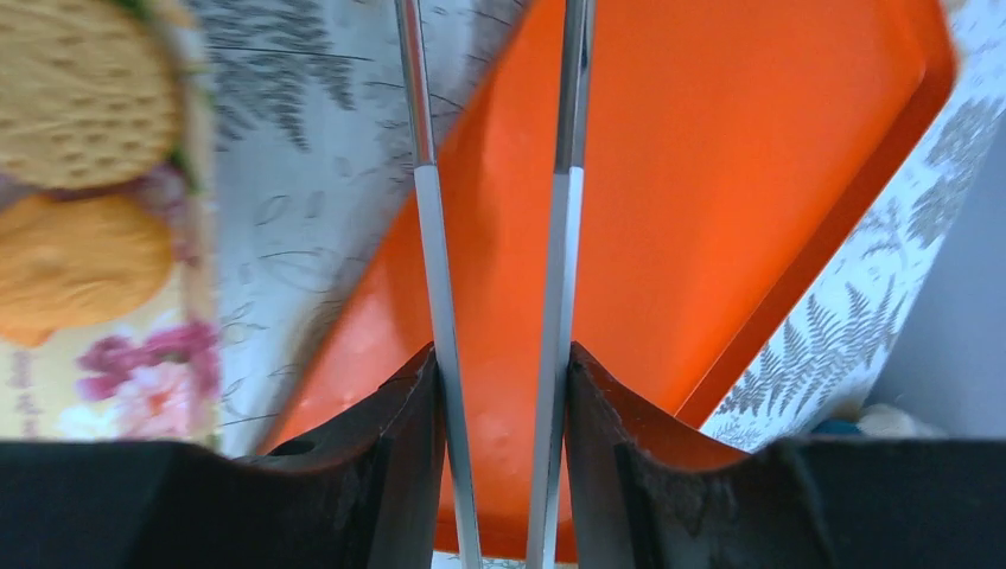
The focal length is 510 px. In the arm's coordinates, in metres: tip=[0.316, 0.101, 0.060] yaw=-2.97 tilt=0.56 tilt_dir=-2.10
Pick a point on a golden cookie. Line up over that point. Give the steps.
Golden cookie: at (86, 248)
Spot straight below the gripper: (450, 277)
Error right in the picture: about -0.101 m
Error up in the picture: about 0.036 m
Picture right, in the arm's axes = (cos(yaw), sin(yaw)) = (cos(-2.97), sin(-2.97)) = (-0.985, -0.171)
Picture up, in the arm's axes = (-sin(yaw), cos(yaw)) = (0.171, -0.985)
Move = error right * picture right + error up * picture up = -0.101 * (-0.985, -0.171) + 0.036 * (0.171, -0.985) = (0.106, -0.018) m
New position = tip + move = (0.316, 0.101) + (0.106, -0.018) = (0.422, 0.083) m
Length of the move = sqrt(0.106^2 + (-0.018)^2) = 0.108 m
Lined up before the move (within 0.02 m)? 0.108 >= 0.02, so no
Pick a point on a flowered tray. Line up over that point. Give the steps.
Flowered tray: at (113, 379)
Spot straight below the gripper: (450, 277)
Error right in the picture: about -0.114 m
Error up in the picture: about -0.015 m
Picture right, in the arm's axes = (cos(yaw), sin(yaw)) = (cos(-2.97), sin(-2.97)) = (-0.985, -0.171)
Picture up, in the arm's axes = (-sin(yaw), cos(yaw)) = (0.171, -0.985)
Move = error right * picture right + error up * picture up = -0.114 * (-0.985, -0.171) + (-0.015) * (0.171, -0.985) = (0.110, 0.034) m
New position = tip + move = (0.316, 0.101) + (0.110, 0.034) = (0.426, 0.135) m
Length of the move = sqrt(0.110^2 + 0.034^2) = 0.115 m
Lined up before the move (within 0.02 m)? 0.115 >= 0.02, so no
